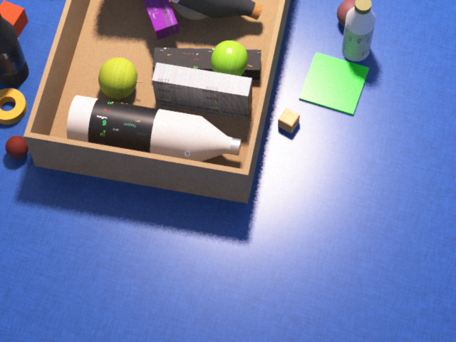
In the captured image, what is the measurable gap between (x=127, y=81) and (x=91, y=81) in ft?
0.345

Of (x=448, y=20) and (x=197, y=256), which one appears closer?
(x=197, y=256)

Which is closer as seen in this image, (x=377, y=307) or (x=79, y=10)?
(x=377, y=307)

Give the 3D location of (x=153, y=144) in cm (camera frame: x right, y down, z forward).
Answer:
(-13.3, -4.8, 195.5)

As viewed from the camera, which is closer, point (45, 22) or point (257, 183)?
point (257, 183)

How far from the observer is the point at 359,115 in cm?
205.6

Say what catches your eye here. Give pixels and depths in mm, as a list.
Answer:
- bottle (358, 30): 2012 mm

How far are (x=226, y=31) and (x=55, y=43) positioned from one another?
1.135ft

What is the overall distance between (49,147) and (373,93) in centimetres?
61.9

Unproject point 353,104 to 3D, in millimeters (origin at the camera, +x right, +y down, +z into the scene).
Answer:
(237, -126, 2060)

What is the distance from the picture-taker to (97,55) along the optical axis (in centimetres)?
211.8

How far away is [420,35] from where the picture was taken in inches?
83.88

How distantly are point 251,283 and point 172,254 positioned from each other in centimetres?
15.1

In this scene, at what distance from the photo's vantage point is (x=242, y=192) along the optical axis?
1.943m

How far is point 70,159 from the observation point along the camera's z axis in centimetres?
196.0

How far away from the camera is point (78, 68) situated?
6.913 ft

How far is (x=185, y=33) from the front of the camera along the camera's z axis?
2137mm

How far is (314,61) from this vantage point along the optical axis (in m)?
2.102
